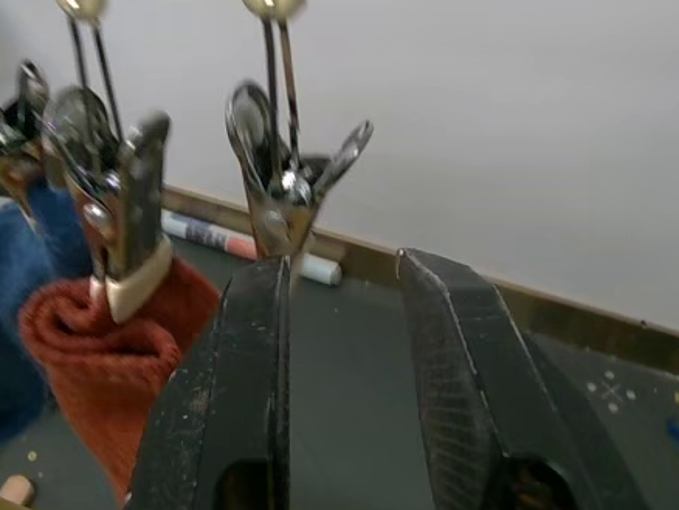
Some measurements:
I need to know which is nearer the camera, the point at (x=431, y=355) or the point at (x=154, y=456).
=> the point at (x=154, y=456)
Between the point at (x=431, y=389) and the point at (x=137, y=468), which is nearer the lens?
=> the point at (x=137, y=468)
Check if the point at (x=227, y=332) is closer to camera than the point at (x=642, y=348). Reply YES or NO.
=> YES
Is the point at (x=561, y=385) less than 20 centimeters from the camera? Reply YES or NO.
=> YES
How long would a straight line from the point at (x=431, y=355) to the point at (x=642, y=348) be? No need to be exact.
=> 106 centimeters
